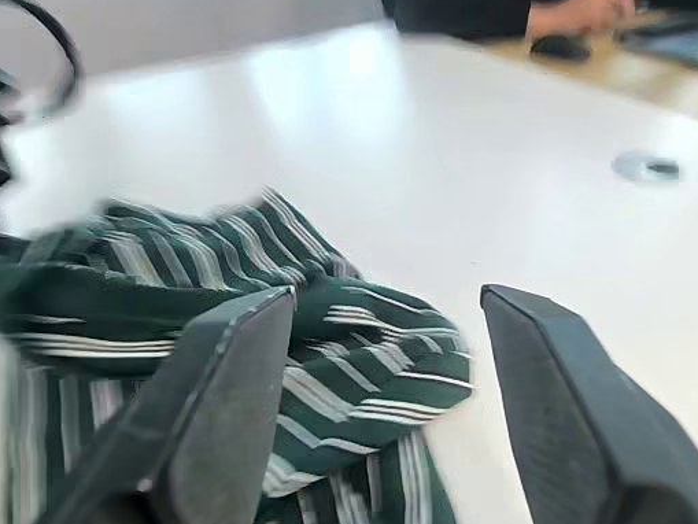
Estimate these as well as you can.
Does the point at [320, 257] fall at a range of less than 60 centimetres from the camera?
yes

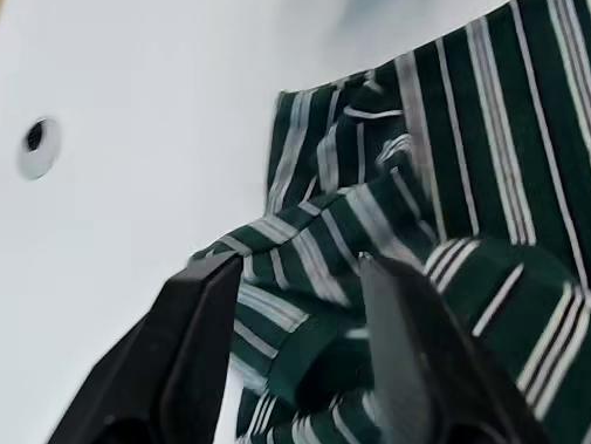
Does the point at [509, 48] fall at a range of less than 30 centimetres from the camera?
yes

